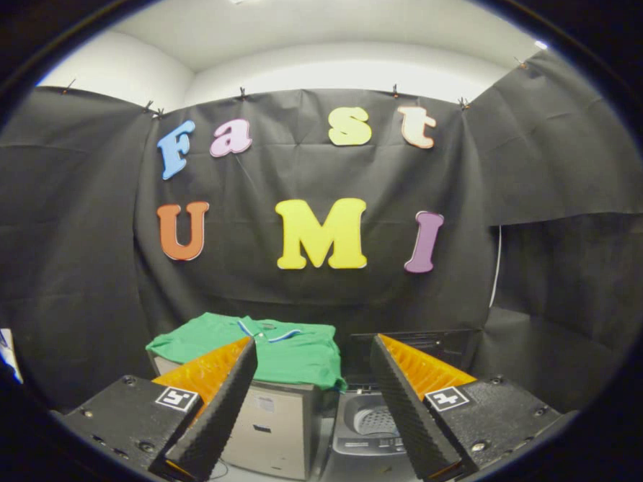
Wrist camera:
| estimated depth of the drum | No drum in this image |
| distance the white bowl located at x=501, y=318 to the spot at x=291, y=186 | Not in view |
